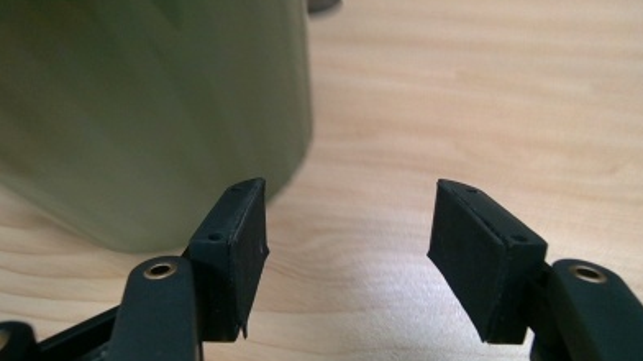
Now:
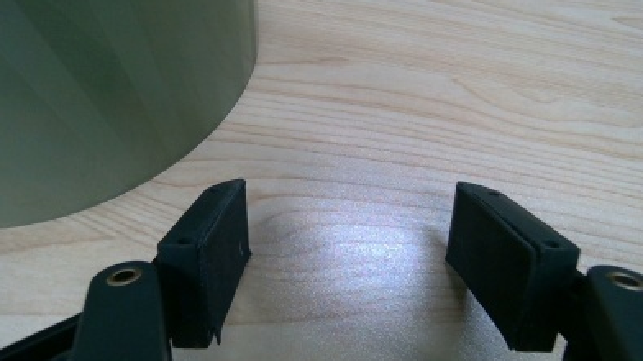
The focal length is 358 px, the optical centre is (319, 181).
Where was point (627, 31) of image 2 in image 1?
[601, 97]
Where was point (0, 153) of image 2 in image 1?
[174, 207]
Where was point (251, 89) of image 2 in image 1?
[308, 158]
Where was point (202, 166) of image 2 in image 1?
[278, 211]
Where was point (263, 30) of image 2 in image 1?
[316, 113]
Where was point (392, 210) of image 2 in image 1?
[406, 240]
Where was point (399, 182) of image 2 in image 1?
[411, 220]
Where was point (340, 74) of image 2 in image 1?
[371, 144]
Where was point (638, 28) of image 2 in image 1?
[612, 93]
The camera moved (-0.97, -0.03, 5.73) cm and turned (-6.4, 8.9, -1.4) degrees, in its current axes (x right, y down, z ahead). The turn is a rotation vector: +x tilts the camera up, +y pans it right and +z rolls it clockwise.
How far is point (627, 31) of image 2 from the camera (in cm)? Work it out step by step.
Same point in image 1: (601, 97)
Lens distortion: small
With the camera's turn undone = (601, 97) rotated by (6.4, -8.9, 1.4) degrees = (529, 70)
Disparity in x = 529 − 627 = -98 px
Pixels from centre = 529 − 319 = 210 px
Depth = (focal length × move right − pixels from centre × move ahead) / disparity = (358 × (-0.97) − 210 × 5.73) / (-98) = (-347.26 − 1203.3) / (-98) = -1550.56 / (-98) = 15.8 cm
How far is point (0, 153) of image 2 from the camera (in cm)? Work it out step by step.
Same point in image 1: (174, 207)
Lens distortion: small
With the camera's turn undone = (174, 207) rotated by (6.4, -8.9, 1.4) degrees = (104, 163)
Disparity in x = 104 − 0 = 104 px
Pixels from centre = 104 − 319 = -215 px
Depth = (focal length × move right − pixels from centre × move ahead) / disparity = (358 × (-0.97) − (-215) × 5.73) / 104 = (-347.26 − (-1231.95)) / 104 = 884.69 / 104 = 8.5 cm
